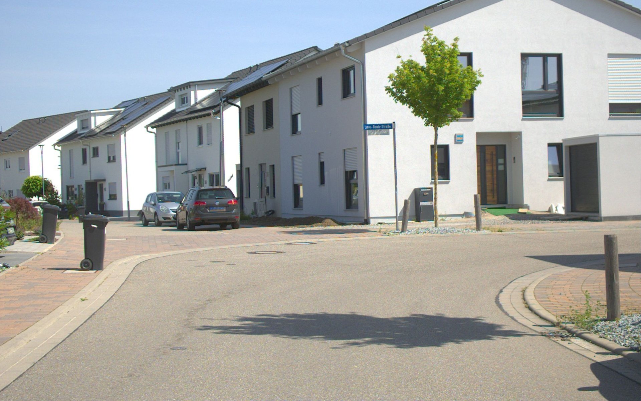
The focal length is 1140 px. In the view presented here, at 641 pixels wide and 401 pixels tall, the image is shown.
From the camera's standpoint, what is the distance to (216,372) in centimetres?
938

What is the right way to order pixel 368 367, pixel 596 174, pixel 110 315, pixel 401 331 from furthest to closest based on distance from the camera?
pixel 596 174, pixel 110 315, pixel 401 331, pixel 368 367

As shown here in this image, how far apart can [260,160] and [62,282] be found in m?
36.7

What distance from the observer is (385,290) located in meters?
16.5

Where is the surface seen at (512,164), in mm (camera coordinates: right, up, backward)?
(6865, 1120, -40409)

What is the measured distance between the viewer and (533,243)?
26.3m

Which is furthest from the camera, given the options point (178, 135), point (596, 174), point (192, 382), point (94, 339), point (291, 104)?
point (178, 135)

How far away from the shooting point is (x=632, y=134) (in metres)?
40.2

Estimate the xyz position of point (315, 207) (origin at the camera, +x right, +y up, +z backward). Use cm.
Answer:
(-9, -42, -4509)

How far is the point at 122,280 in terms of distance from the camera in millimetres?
18244

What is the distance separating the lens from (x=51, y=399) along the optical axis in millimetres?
8223

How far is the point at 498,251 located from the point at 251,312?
11.7 metres

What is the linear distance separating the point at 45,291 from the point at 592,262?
10.5 meters

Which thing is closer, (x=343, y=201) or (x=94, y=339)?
(x=94, y=339)

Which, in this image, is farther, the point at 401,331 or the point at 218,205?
the point at 218,205

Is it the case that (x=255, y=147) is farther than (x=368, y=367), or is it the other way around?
(x=255, y=147)

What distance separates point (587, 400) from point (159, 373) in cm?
339

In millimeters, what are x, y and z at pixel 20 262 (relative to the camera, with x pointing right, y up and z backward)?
(-5628, -1236, -21650)

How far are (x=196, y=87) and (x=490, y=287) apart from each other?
5635 cm

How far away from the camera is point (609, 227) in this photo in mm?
31957

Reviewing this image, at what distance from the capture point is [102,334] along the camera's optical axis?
1163 cm

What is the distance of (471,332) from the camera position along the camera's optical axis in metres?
12.1

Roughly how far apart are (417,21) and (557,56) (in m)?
5.47
